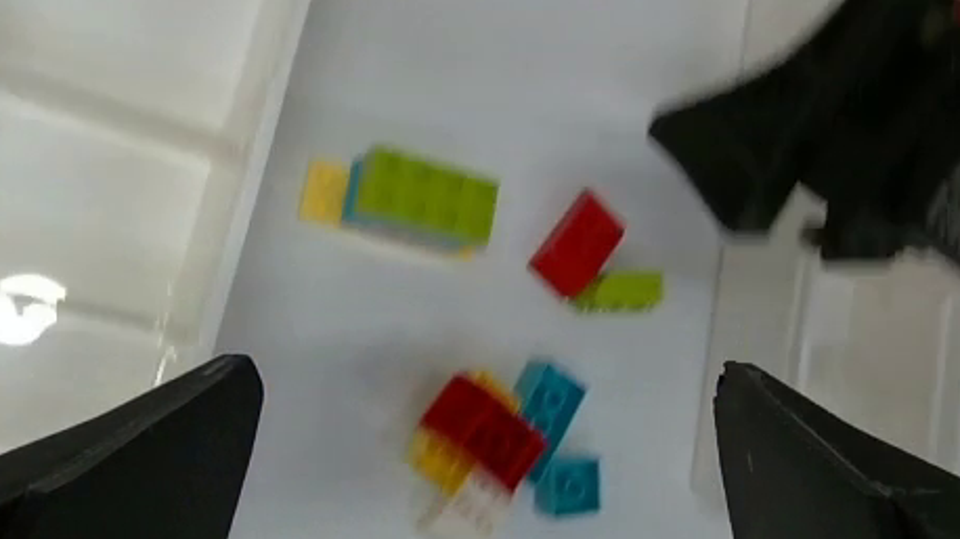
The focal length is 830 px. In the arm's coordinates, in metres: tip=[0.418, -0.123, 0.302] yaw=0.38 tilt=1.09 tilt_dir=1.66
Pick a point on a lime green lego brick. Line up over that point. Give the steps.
Lime green lego brick: at (619, 290)
Spot straight below the gripper: (222, 387)
Offset right in the image ≈ 0.210 m
Offset up in the image ≈ 0.057 m
Image right, in the arm's axes = (cos(yaw), sin(yaw)) = (cos(0.38), sin(0.38)) = (0.929, 0.371)
Image up, in the arm's axes = (-sin(yaw), cos(yaw)) = (-0.371, 0.929)
Move = offset right * image right + offset up * image up = 0.210 * (0.929, 0.371) + 0.057 * (-0.371, 0.929) = (0.174, 0.131) m
Target = tip + move = (0.418, -0.123) + (0.174, 0.131) = (0.592, 0.008) m
Distance to move = sqrt(0.174^2 + 0.131^2) = 0.218 m
Already lined up (within 0.02 m)? 0.218 >= 0.02, so no
